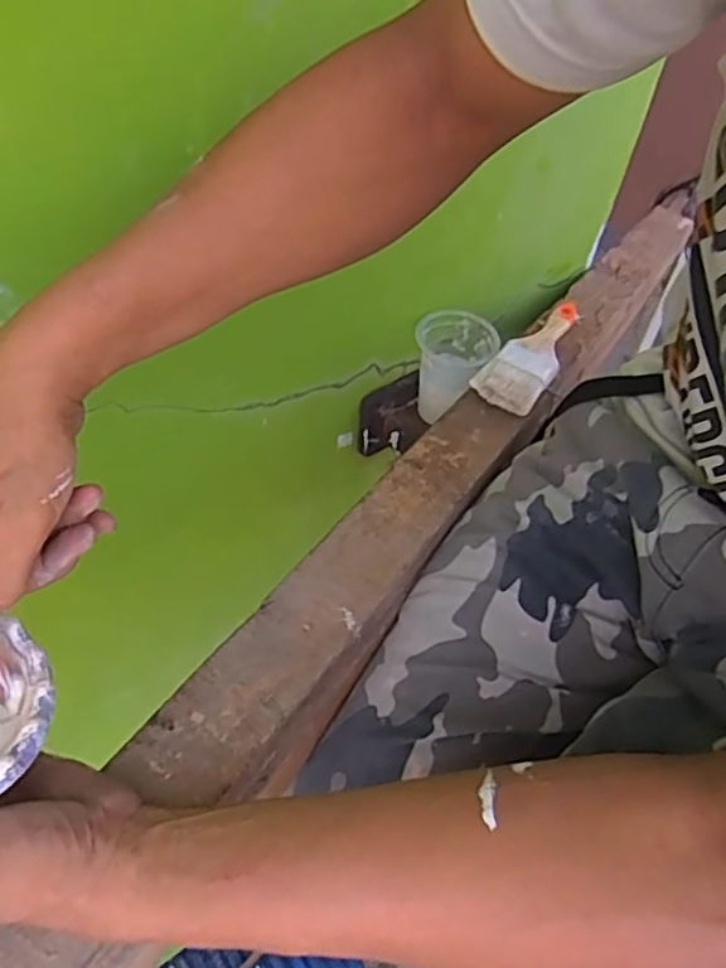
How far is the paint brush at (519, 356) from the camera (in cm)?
64.2
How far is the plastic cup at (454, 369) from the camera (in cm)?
67.3
